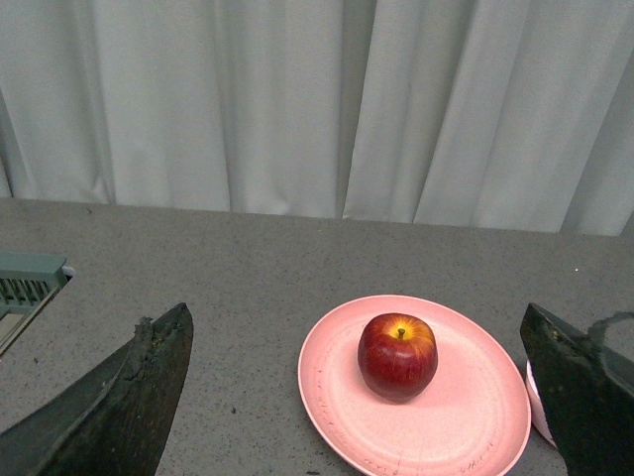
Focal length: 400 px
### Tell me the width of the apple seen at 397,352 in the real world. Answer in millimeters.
73 mm.

